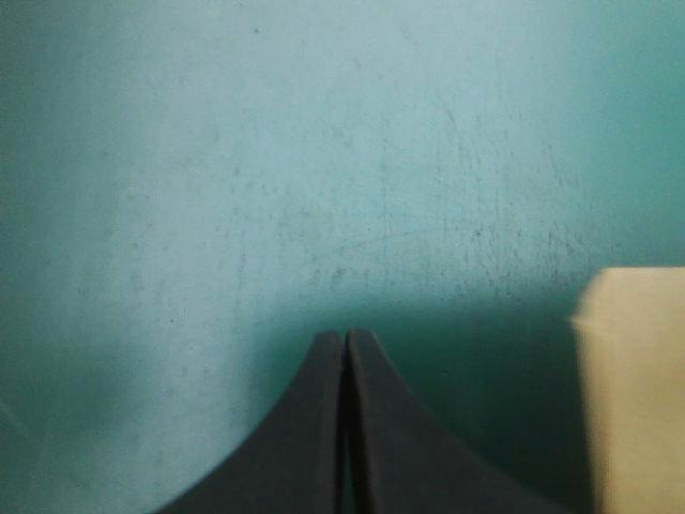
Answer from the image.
The point at (106, 374) lies at roughly 8.9 inches from the camera.
The vector from the point at (309, 225) to the point at (106, 374) has a length of 4.8 inches.
Between the point at (343, 247) and the point at (174, 467), the more distant from the lens is the point at (343, 247).
Measured from the camera, the closer of the point at (441, 130) and the point at (200, 130) is the point at (200, 130).
